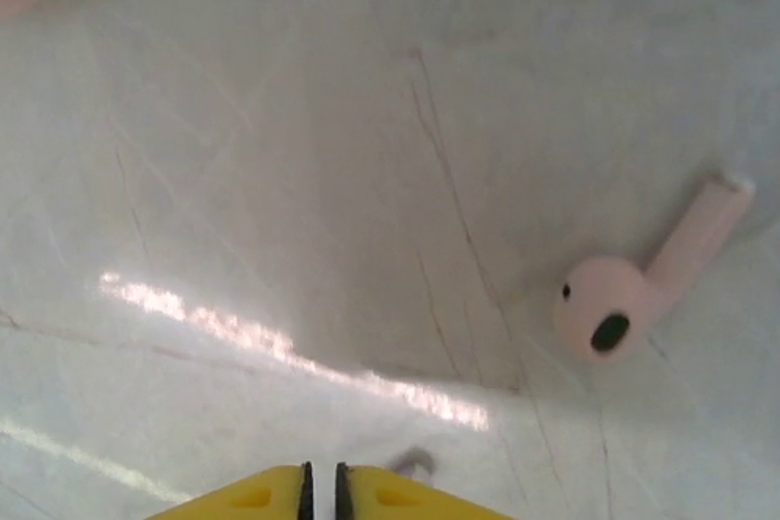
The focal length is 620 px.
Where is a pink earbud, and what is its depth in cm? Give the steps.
Pixel: (608, 303)
Edge pixels: (566, 341), (739, 180)
Size in the image = sqrt((739 - 566)**2 + (341 - 180)**2) = 236 px
True size ~ 3.2 cm
Depth = focal length * true size / size in the image = 620 * 3.2 / 236 = 8.4 cm
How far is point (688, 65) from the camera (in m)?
0.082
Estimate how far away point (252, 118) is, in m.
0.097
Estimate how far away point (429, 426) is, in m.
0.111
